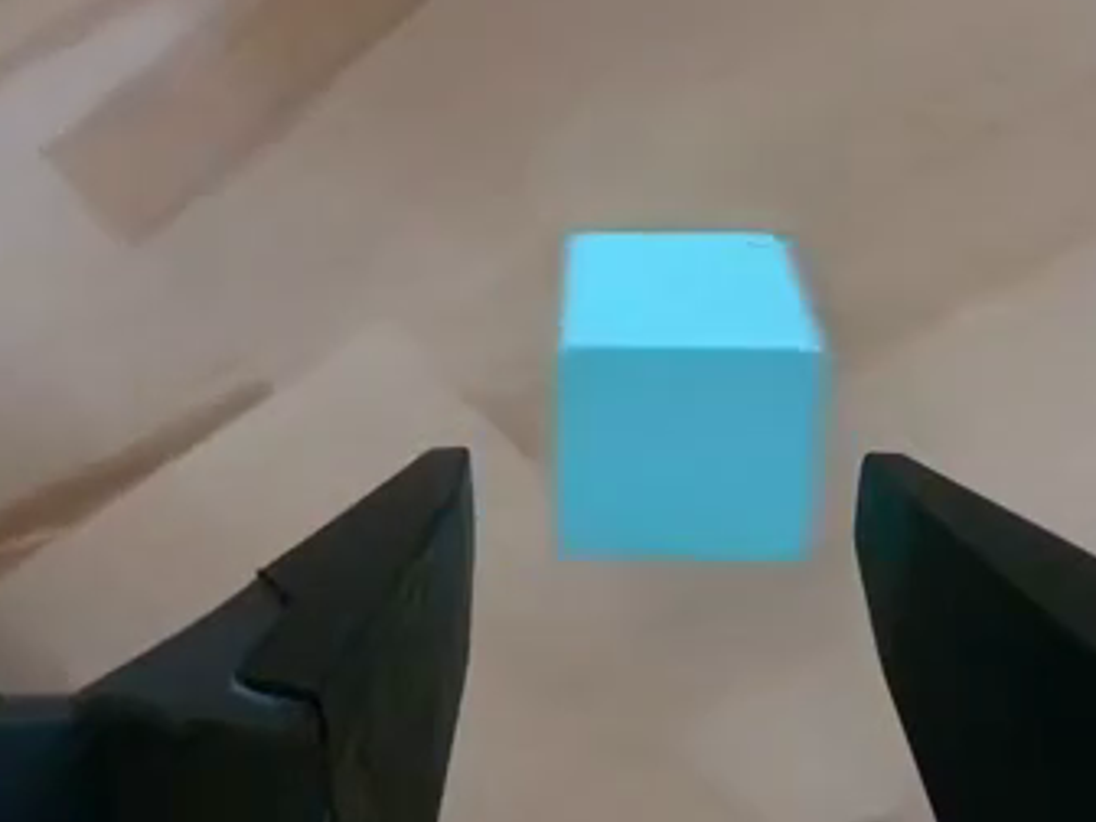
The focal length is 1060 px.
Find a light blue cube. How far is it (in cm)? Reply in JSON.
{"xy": [696, 357], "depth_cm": 11.5}
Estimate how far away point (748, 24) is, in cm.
12.9
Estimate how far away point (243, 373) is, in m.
0.152
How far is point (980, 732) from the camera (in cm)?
7.9
